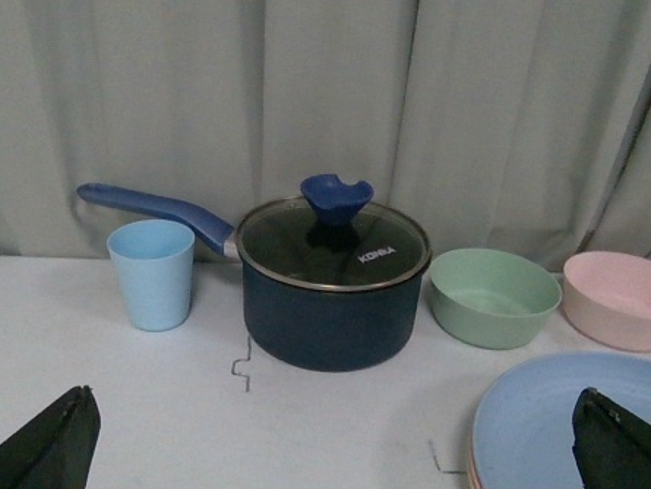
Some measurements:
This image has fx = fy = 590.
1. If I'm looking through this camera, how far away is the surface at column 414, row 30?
50.7 cm
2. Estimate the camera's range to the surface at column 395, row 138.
56.0 cm
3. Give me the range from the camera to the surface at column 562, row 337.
57.2 cm
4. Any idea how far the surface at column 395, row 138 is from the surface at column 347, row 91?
6.6 cm
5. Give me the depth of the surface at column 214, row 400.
46.1 cm
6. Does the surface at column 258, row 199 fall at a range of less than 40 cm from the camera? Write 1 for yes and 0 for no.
0
